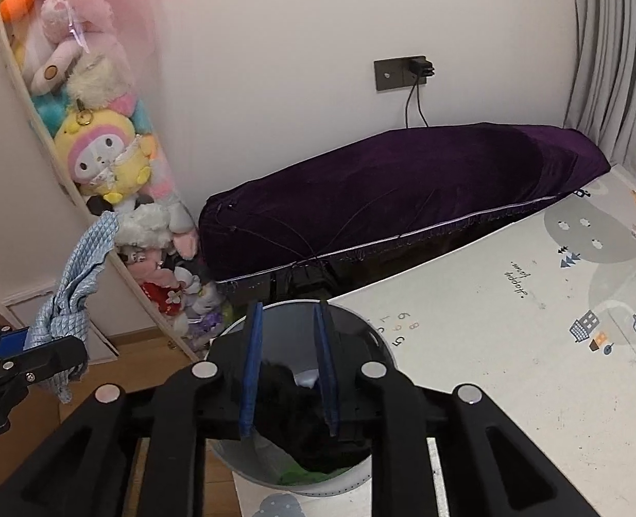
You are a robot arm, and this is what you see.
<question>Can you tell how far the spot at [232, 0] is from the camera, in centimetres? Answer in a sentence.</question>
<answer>The distance from the camera to the spot at [232, 0] is 52.8 centimetres.</answer>
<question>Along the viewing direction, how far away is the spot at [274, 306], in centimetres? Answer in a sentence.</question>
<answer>The camera is separated from the spot at [274, 306] by 38.6 centimetres.</answer>
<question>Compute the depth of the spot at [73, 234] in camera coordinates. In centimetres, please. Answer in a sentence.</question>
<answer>Looking through the camera, the spot at [73, 234] is about 80.7 centimetres away.</answer>
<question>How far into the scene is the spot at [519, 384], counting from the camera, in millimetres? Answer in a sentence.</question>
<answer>The camera is separated from the spot at [519, 384] by 504 millimetres.</answer>
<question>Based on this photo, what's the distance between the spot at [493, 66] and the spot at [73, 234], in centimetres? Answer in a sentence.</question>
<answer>The spot at [493, 66] and the spot at [73, 234] sit about 151.3 centimetres from each other.</answer>
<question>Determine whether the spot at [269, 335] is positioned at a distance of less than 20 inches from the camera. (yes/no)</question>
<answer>Yes</answer>
